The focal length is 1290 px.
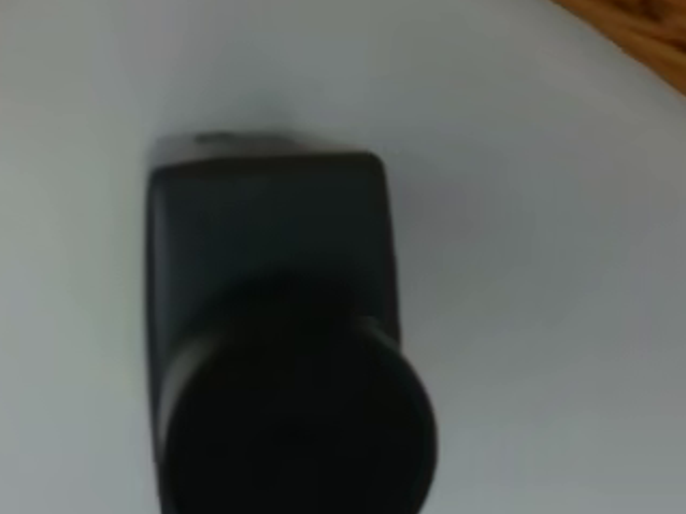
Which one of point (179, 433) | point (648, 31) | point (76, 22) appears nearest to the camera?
point (179, 433)

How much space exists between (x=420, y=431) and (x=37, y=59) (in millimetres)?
153

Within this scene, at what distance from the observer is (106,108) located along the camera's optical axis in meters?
0.275

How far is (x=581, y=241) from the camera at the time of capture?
29.7 centimetres

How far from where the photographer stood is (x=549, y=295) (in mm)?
296

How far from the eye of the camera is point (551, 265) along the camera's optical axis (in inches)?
11.65

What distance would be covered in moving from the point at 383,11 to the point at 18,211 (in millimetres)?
89

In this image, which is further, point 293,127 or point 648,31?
point 293,127

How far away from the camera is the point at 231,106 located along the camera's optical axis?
0.916ft

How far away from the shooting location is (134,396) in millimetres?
282

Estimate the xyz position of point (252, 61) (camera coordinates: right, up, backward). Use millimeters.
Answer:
(-19, 42, -279)

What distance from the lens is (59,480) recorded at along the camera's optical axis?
28.1 centimetres

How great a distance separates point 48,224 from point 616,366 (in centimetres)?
13.3

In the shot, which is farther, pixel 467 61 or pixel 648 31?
pixel 467 61

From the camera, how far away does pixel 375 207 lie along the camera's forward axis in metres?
0.181

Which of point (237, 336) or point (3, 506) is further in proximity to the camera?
point (3, 506)

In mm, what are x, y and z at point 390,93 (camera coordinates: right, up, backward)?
(10, 36, -285)

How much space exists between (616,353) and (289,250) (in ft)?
0.469

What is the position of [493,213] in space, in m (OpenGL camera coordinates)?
(0.034, 0.010, -0.292)

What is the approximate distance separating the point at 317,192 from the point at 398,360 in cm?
3.6

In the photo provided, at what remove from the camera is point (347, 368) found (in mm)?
149

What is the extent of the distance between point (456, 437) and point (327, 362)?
153 millimetres

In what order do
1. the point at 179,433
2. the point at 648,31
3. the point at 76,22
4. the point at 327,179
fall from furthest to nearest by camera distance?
the point at 76,22 → the point at 648,31 → the point at 327,179 → the point at 179,433
